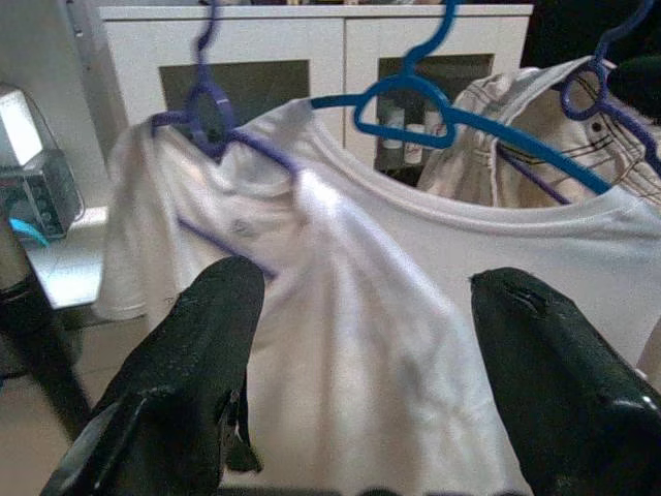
Q1. Which is further off, point x=164, y=86 or point x=510, y=336?
A1. Point x=164, y=86 is the farther one.

Q2. Is point x=621, y=179 nearer the camera than point x=502, y=388, or is it the reverse?
A2. That's point x=502, y=388.

Q3. How far away from the viewer does point x=225, y=295 sit? [inches]
A3. Around 3.2 inches.

Q4. Let me know the depth of point x=176, y=338. [inches]
A4. That's 2.7 inches.

Q5. Report the depth value at point x=549, y=472. [inches]
A5. 2.7 inches from the camera.

Q6. Report the point-to-point distance between point x=510, y=336 and point x=502, y=388. [inches]
A6. I'd say 0.4 inches.

